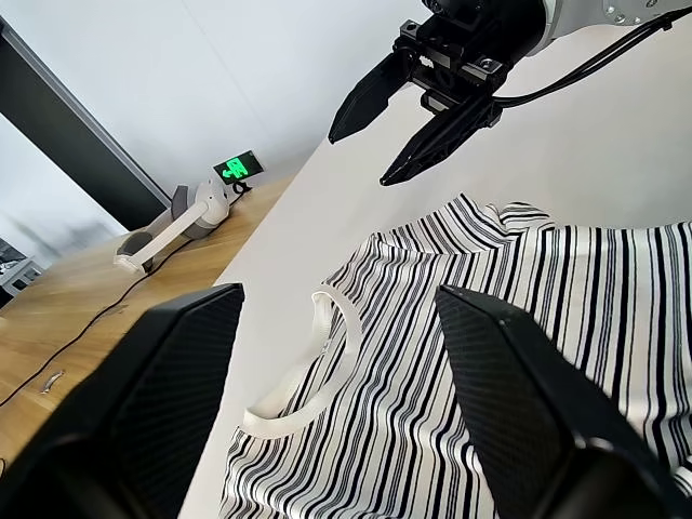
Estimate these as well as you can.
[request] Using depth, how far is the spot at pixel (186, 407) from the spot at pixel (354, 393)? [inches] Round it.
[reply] From the spot at pixel (186, 407) to the spot at pixel (354, 393) it is 9 inches.
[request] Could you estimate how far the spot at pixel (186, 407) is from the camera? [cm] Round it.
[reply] The spot at pixel (186, 407) lies at roughly 7 centimeters from the camera.
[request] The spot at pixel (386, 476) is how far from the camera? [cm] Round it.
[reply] Relative to the camera, the spot at pixel (386, 476) sits at a depth of 21 centimeters.
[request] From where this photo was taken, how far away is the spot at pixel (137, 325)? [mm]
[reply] The camera sees the spot at pixel (137, 325) at a depth of 66 millimeters.
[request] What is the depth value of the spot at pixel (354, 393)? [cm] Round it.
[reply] The distance between the lens and the spot at pixel (354, 393) is 27 centimeters.
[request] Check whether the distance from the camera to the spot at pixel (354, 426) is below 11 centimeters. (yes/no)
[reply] No
